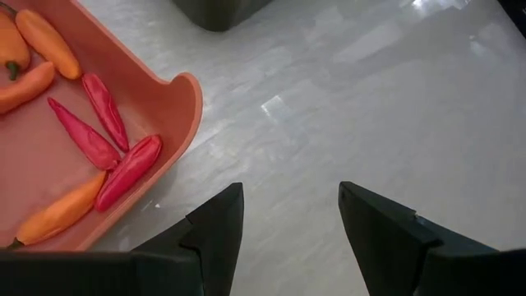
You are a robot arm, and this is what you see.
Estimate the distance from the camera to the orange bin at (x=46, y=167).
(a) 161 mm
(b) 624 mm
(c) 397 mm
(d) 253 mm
a
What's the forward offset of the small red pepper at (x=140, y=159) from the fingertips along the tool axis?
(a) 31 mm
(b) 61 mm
b
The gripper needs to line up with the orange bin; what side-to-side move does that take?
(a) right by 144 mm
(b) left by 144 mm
b
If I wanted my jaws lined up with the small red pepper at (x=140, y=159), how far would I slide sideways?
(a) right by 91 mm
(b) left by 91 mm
b
